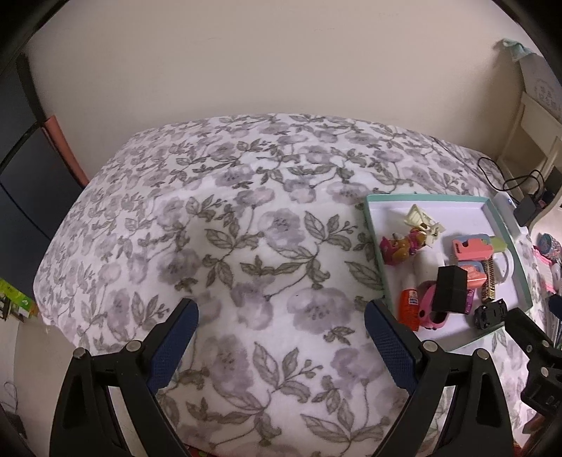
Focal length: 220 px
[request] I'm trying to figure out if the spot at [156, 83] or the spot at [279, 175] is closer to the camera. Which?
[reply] spot at [279, 175]
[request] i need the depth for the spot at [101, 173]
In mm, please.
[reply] 507
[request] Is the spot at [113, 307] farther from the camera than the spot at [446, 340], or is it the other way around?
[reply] spot at [113, 307]
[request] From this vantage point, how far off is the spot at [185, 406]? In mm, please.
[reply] 180
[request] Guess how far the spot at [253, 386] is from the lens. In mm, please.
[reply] 195
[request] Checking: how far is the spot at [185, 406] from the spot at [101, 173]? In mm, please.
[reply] 721
